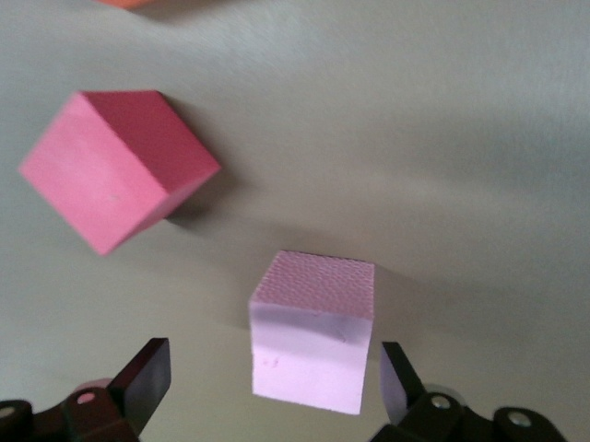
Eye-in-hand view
Splitting the image with a vertical line between the pink block @ column 313, row 345 and the red block @ column 116, row 167, is the red block @ column 116, row 167 in the left or right part?
=> Left.
Between the red block @ column 116, row 167 and the pink block @ column 313, row 345, which has the larger pixel column number, counting from the image's left edge: the red block @ column 116, row 167 or the pink block @ column 313, row 345?
=> The pink block.
